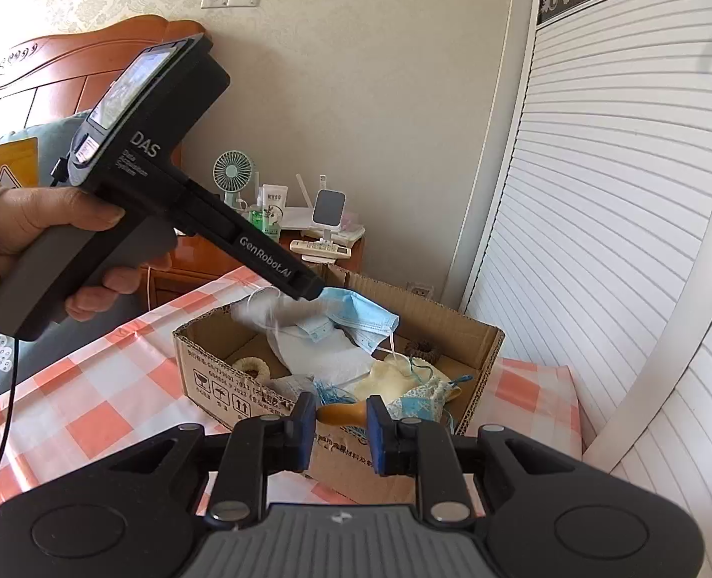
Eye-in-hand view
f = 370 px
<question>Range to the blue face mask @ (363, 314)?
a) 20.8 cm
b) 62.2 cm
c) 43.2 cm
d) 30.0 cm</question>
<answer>c) 43.2 cm</answer>
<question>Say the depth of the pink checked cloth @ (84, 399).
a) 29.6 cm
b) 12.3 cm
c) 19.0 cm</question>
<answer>a) 29.6 cm</answer>
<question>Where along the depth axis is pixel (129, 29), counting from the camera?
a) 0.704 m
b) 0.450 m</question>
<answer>a) 0.704 m</answer>
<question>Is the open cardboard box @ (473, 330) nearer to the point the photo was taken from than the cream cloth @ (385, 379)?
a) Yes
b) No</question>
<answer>b) No</answer>
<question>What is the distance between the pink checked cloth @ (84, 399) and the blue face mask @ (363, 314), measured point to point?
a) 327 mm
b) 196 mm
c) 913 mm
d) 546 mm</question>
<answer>a) 327 mm</answer>
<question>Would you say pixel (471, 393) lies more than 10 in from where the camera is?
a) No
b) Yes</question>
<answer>b) Yes</answer>
